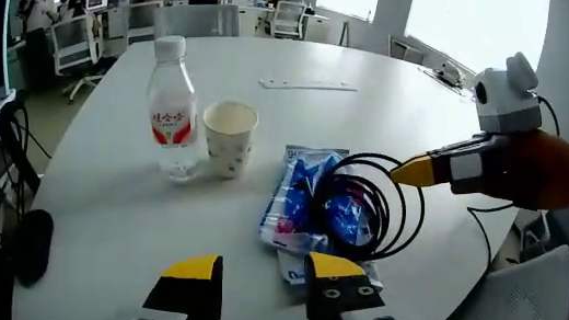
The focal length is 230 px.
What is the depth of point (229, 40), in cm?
92.8
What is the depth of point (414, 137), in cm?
46.3
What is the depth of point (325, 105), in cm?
50.9
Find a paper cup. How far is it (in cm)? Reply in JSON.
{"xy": [229, 121], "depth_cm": 30.4}
